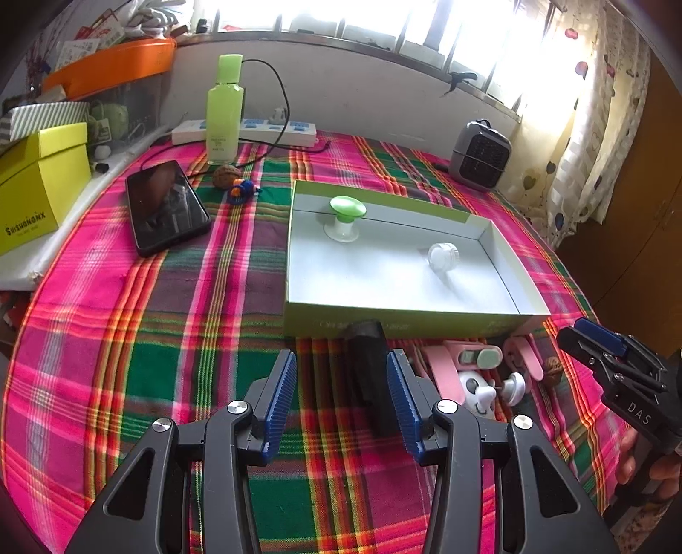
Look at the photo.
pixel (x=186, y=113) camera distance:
42.2 centimeters
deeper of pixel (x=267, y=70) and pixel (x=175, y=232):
pixel (x=267, y=70)
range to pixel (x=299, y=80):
44.3 centimeters
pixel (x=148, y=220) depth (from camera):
19.2 centimeters
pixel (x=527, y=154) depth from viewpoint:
56.4 centimeters
